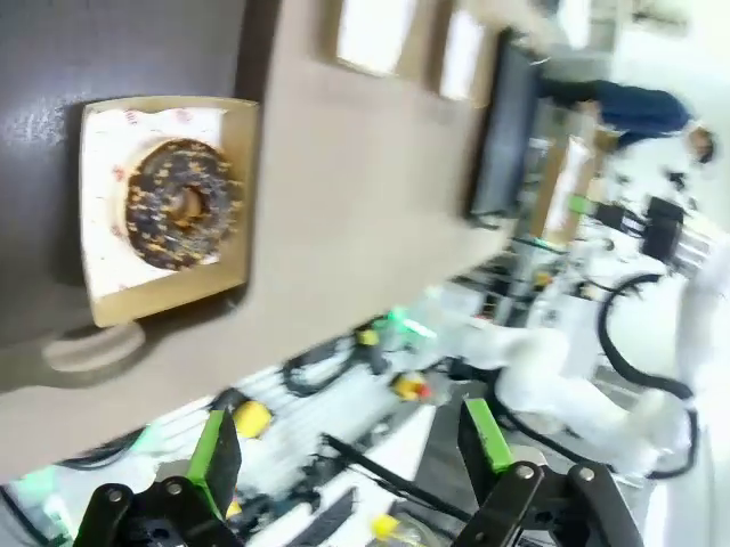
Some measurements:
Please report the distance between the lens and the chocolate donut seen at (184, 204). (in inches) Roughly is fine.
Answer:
11 in
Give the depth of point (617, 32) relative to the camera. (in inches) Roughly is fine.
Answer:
115 in
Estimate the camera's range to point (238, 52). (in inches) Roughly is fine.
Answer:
11 in
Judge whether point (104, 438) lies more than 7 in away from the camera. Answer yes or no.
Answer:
Yes
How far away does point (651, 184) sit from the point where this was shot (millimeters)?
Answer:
2991 mm
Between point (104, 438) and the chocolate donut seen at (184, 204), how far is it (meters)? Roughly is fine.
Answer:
0.22 m
